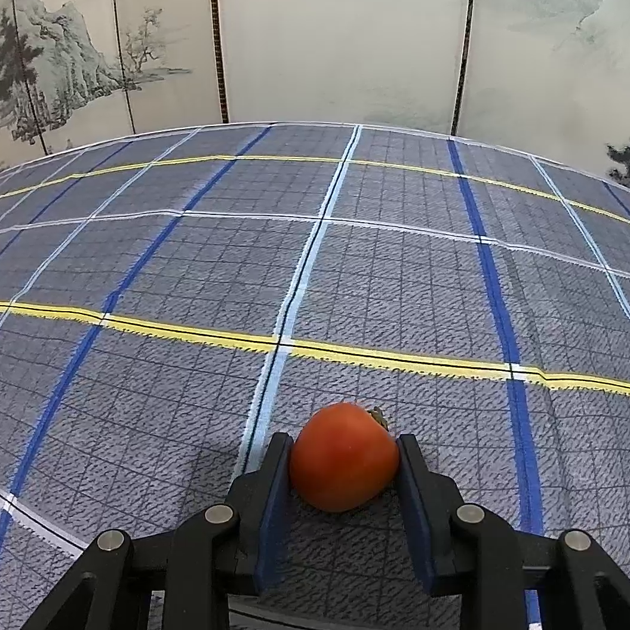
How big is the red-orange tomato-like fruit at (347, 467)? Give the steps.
True size ≈ 2.9 cm
Endpoints: (305, 425), (375, 495)
Apparent size = √((375 - 305)² + (495 - 425)²) = 99 px
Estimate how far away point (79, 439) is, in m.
0.123
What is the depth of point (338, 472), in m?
0.098
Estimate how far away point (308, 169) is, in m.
0.277
